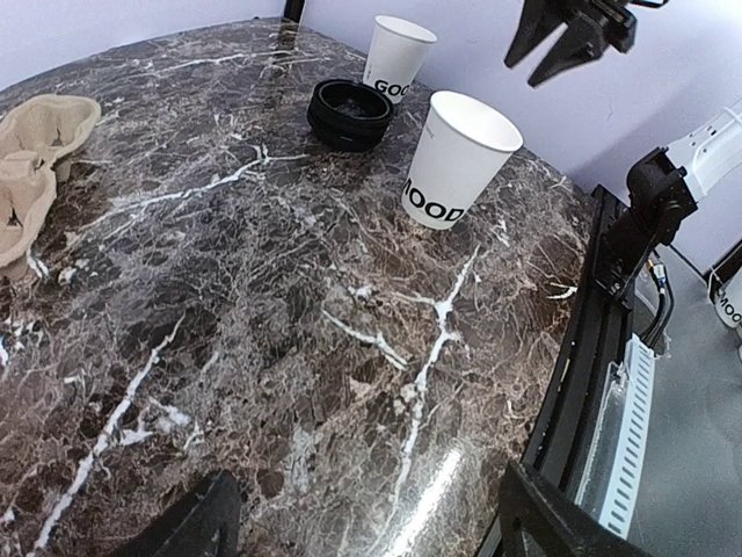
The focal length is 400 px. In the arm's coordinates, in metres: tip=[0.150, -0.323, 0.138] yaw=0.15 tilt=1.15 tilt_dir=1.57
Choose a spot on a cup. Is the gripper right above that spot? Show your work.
Cup: pixel (467, 142)
Spot straight below the gripper: (297, 527)
Offset right in the image ≈ 0.091 m
Offset up in the image ≈ 0.250 m
Image right, in the arm's axes = (cos(yaw), sin(yaw)) = (cos(0.15), sin(0.15)) = (0.989, 0.149)
Image up, in the arm's axes = (-sin(yaw), cos(yaw)) = (-0.149, 0.989)
Move = offset right × image right + offset up × image up = 0.091 × (0.989, 0.149) + 0.250 × (-0.149, 0.989) = (0.053, 0.261) m
Target = tip + move = (0.150, -0.323) + (0.053, 0.261) = (0.203, -0.062) m
Length of the move = √(0.053² + 0.261²) = 0.266 m
Lined up (within 0.02 m)? 0.266 ≥ 0.02, so no
